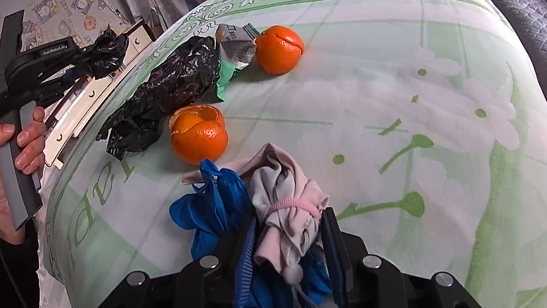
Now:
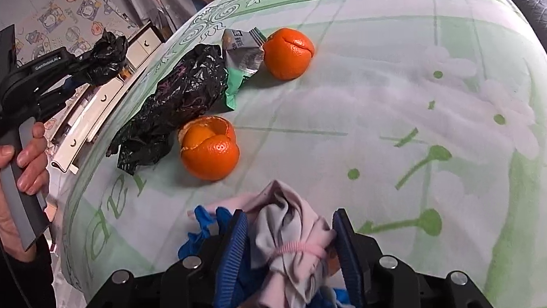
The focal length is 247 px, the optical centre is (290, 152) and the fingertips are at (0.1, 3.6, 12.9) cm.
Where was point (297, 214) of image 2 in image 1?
[290, 173]
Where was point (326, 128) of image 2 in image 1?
[313, 118]
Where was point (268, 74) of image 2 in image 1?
[258, 69]
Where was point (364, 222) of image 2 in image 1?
[349, 204]
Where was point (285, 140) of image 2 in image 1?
[273, 128]
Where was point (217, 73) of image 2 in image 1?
[211, 62]
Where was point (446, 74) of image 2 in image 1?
[430, 72]
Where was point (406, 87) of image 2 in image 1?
[392, 83]
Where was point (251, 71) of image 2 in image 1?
[243, 64]
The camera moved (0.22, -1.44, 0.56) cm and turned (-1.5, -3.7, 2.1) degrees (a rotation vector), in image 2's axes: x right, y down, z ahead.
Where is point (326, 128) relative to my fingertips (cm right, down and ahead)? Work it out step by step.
In image 1: (313, 118)
Lens distortion: small
Corrected for the turn = (313, 118) rotated by (1.5, 3.7, -2.1) degrees = (328, 110)
Disparity in y = 110 − 128 = -18 px
Pixels from centre = 110 − 152 = -42 px
Depth = (focal length × move down − pixels from centre × move ahead) ÷ disparity = (247 × (-1.44) − (-42) × 0.56) ÷ (-18) = (-355.68 − (-23.52)) ÷ (-18) = -332.16 ÷ (-18) = 18.5 cm
Right of the camera = (x − centre x) × depth ÷ focal length = (326 − 290) × 18.5 ÷ 247 = 2.7 cm
Down from the camera = (y − centre y) × depth ÷ focal length = (128 − 152) × 18.5 ÷ 247 = -1.8 cm
From the fingertips = (right, down, depth) − fingertips = (2.7, -1.8, 18.5) − (0.1, 3.6, 12.9) = (2.6, -5.4, 5.6) cm
Is that point where the fingertips would close? no
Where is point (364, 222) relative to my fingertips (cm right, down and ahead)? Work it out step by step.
In image 1: (349, 204)
Lens distortion: too large to triangulate
Depth ≈ 13.1 cm
Right of the camera ≈ 4.2 cm
Down from the camera ≈ 4.0 cm
From the fingertips = (right, down, depth) − fingertips = (4.2, 4.0, 13.1) − (0.1, 3.6, 12.9) = (4.1, 0.4, 0.2) cm
Is that point where the fingertips would close? maybe
